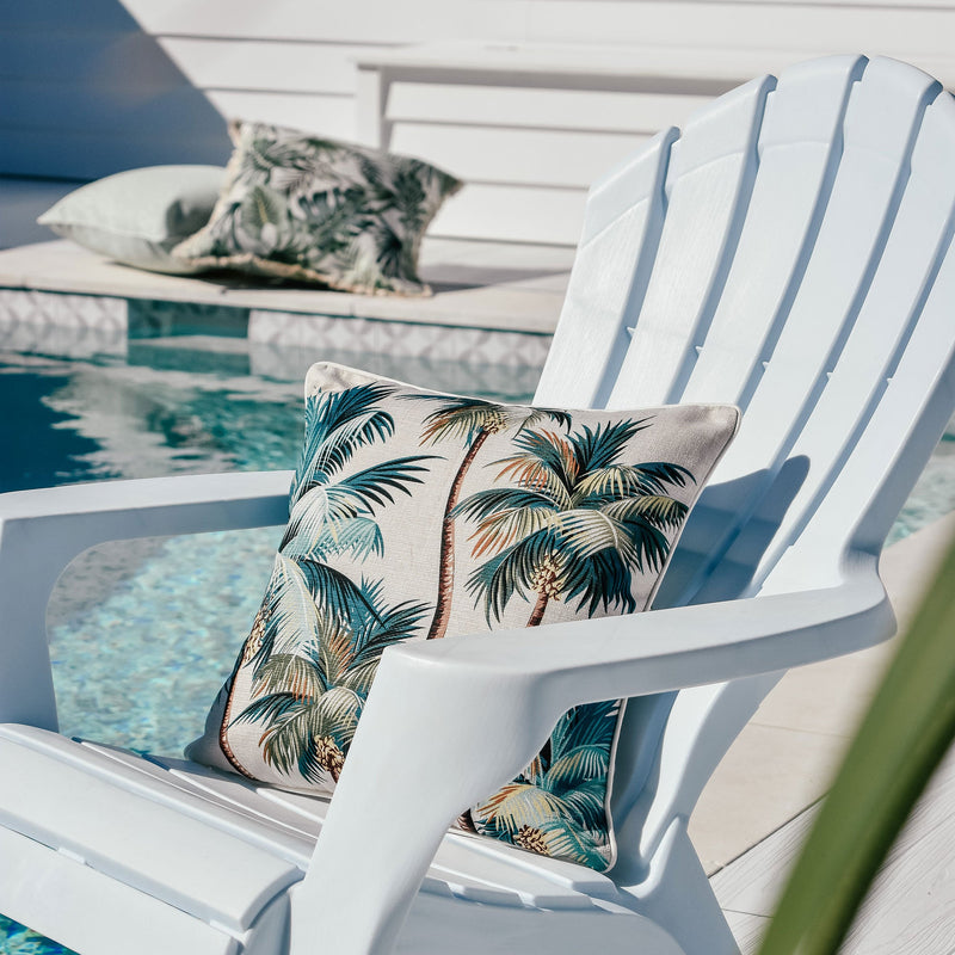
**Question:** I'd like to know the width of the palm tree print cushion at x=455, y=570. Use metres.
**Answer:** 0.51 meters.

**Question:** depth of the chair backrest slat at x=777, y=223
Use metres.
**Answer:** 1.94 meters.

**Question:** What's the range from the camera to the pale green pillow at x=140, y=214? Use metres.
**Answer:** 4.04 meters.

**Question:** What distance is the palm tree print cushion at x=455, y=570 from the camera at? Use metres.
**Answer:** 1.73 meters.

